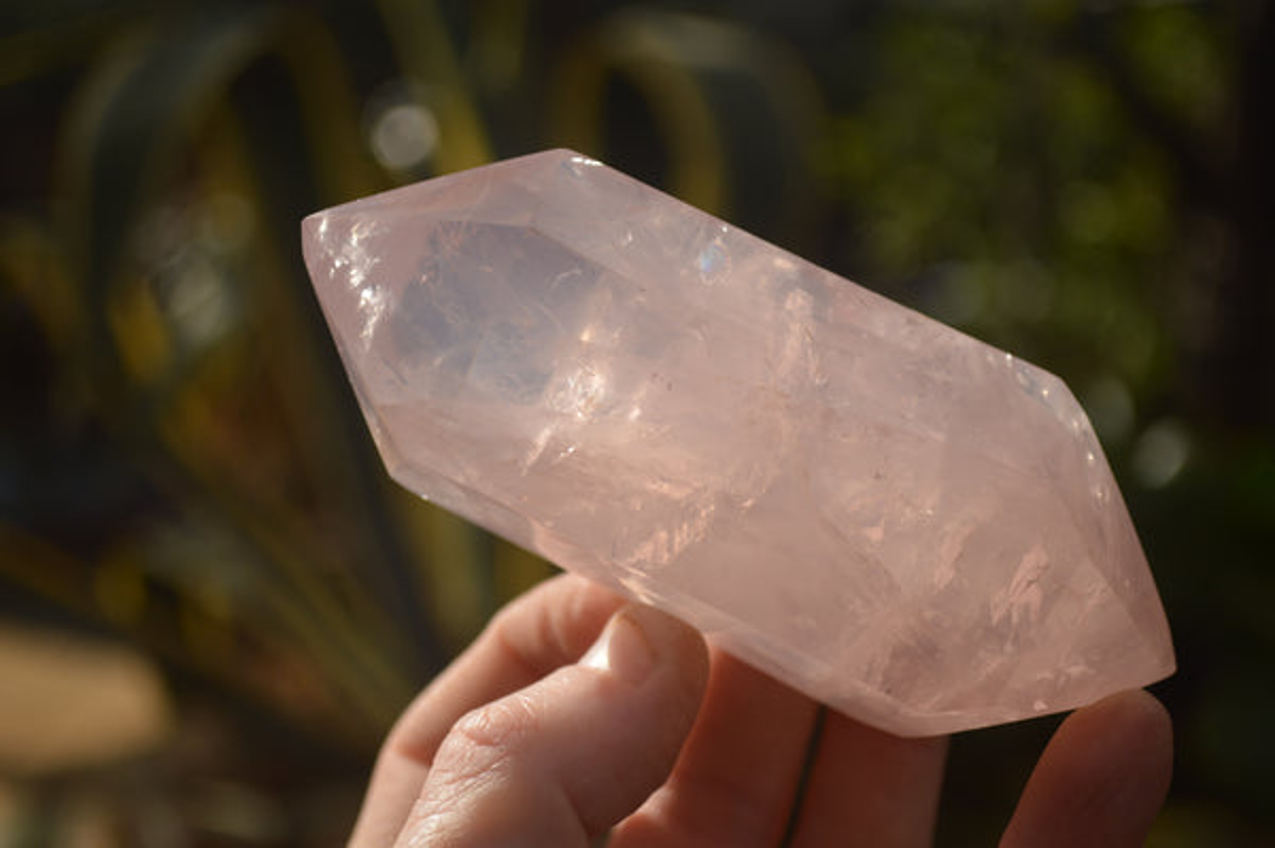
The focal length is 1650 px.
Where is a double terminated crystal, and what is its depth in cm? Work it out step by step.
Location: (738, 445)
Opposite edges: (304, 222), (1171, 655)
Size in the image = √((1171 − 304)² + (655 − 222)²) = 969 px
Actual size ≈ 11.5 cm
Depth = focal length × actual size / size in the image = 1650 × 11.5 / 969 = 19.6 cm
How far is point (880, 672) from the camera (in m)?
0.202
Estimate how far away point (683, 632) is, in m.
0.211
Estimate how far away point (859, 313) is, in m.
0.200
